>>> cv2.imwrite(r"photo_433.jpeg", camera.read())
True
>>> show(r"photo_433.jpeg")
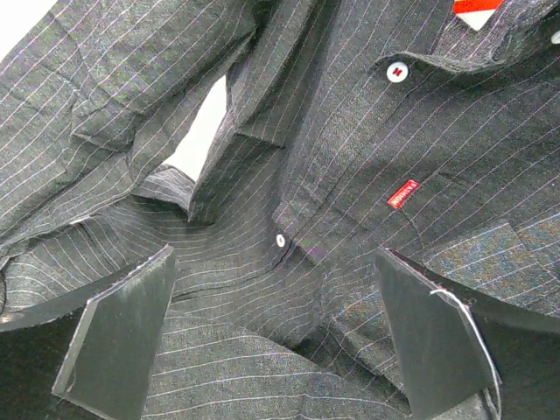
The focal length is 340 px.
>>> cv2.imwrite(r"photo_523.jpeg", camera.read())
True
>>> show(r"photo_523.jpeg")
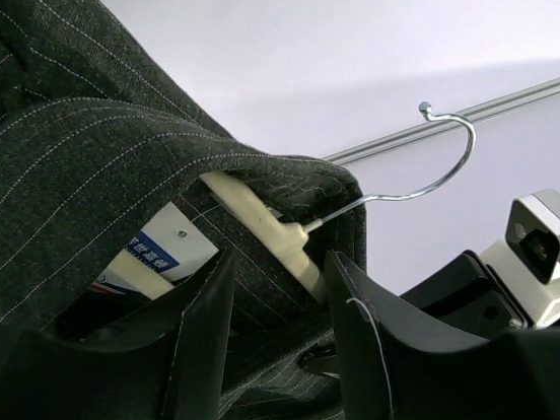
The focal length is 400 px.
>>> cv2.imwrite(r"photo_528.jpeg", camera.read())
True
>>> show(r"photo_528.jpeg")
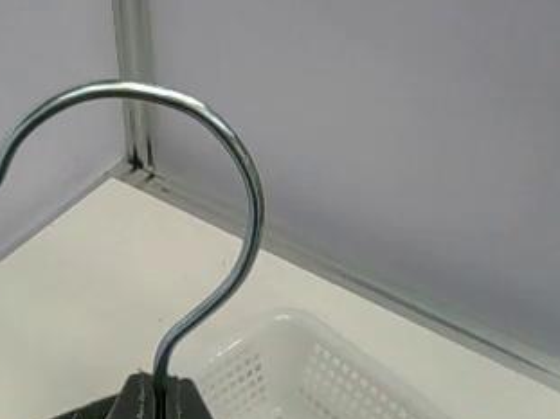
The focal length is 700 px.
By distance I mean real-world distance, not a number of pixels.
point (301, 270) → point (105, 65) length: 34.9 centimetres
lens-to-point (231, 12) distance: 78.8 centimetres
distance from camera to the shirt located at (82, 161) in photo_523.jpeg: 11.2 centimetres
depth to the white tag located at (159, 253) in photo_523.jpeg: 16.0 centimetres
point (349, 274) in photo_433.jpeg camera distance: 22.7 centimetres
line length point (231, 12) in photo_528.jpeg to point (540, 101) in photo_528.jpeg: 32.8 centimetres
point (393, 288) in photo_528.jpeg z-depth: 83.9 centimetres
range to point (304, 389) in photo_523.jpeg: 25.5 centimetres
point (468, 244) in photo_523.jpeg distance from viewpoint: 89.8 centimetres
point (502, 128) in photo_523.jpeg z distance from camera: 92.3 centimetres
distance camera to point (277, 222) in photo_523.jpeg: 15.7 centimetres
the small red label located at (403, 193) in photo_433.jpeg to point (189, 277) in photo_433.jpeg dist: 21.4 centimetres
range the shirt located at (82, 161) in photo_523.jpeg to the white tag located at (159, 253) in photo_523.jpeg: 5.7 centimetres
